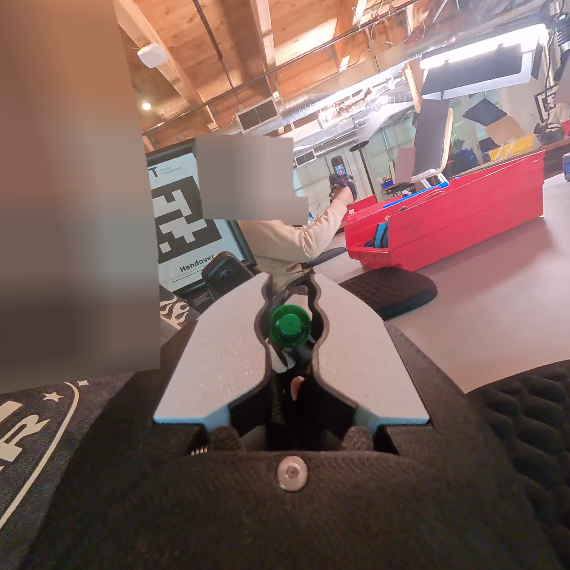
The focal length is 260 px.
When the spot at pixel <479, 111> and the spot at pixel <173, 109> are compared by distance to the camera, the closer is the spot at pixel <479, 111>.
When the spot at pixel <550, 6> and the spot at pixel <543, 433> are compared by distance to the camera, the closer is the spot at pixel <543, 433>.
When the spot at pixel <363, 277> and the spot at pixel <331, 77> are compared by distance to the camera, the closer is the spot at pixel <363, 277>.
